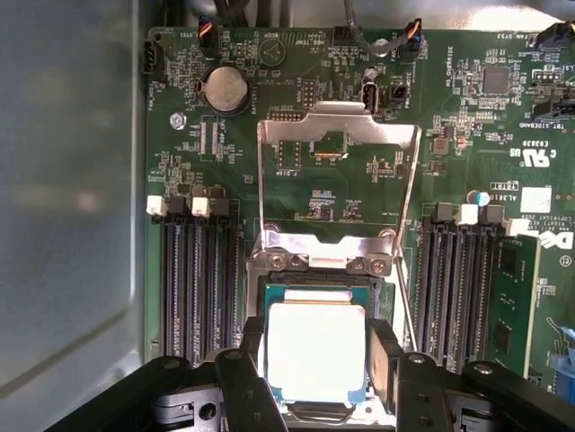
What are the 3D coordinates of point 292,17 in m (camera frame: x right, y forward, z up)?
(0.002, 0.177, 0.102)

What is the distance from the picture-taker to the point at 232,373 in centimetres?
9.8

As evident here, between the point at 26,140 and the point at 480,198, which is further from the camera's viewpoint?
the point at 480,198

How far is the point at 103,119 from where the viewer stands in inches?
5.55

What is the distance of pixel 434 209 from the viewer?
15.3cm

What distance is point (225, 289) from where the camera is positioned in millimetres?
172

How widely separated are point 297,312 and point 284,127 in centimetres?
7.7

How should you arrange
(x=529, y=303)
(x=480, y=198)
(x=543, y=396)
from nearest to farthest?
(x=543, y=396) → (x=529, y=303) → (x=480, y=198)

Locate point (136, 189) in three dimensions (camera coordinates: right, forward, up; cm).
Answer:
(-7.2, 16.7, 1.4)

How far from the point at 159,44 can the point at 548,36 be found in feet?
0.567

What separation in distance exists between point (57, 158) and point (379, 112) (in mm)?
130

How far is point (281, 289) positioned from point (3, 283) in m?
0.097

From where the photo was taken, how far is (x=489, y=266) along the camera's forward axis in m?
0.161

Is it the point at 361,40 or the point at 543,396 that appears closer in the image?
the point at 543,396

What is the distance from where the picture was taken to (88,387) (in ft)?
0.461

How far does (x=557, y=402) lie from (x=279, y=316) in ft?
0.313

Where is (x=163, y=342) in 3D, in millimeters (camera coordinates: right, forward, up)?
(-62, 176, -61)

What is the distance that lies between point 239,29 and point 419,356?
156 mm

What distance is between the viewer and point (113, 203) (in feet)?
0.496

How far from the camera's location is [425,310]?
167mm

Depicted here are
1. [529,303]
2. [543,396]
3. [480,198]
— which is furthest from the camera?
[480,198]

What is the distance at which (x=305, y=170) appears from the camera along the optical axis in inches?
6.60
